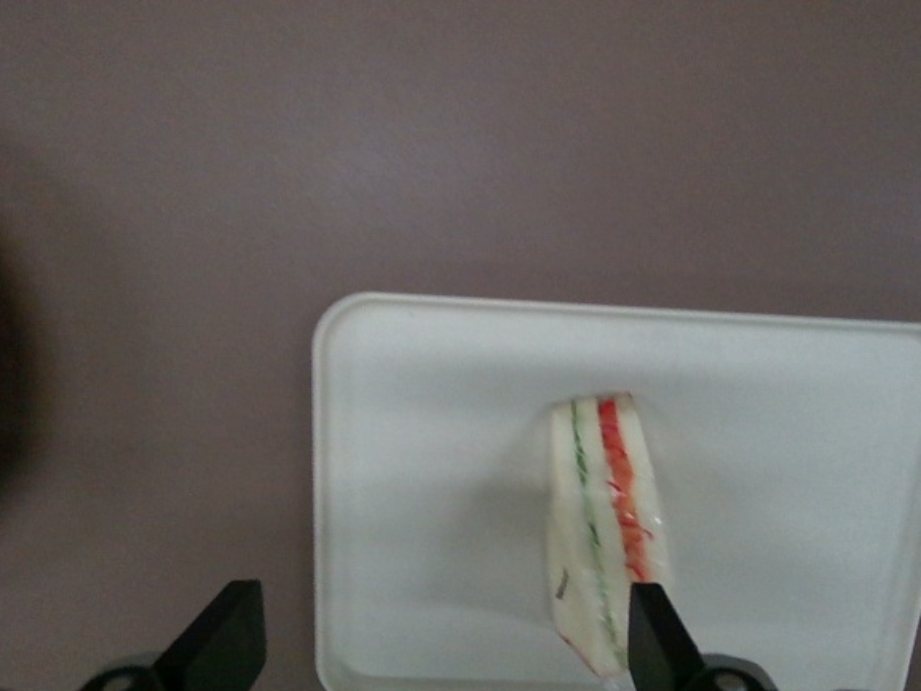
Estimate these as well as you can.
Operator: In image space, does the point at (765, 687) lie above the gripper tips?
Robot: no
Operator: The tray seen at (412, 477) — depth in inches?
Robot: 14.6 in
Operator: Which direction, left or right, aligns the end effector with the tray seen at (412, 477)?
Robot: left
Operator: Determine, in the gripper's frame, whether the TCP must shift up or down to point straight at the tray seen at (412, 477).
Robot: down
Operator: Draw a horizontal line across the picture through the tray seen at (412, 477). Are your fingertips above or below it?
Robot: below
